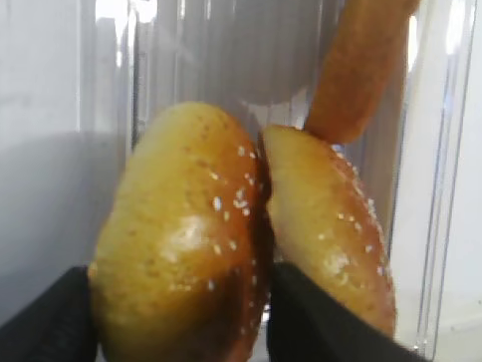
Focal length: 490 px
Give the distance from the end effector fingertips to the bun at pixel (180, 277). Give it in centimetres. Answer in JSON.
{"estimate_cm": 1.8}
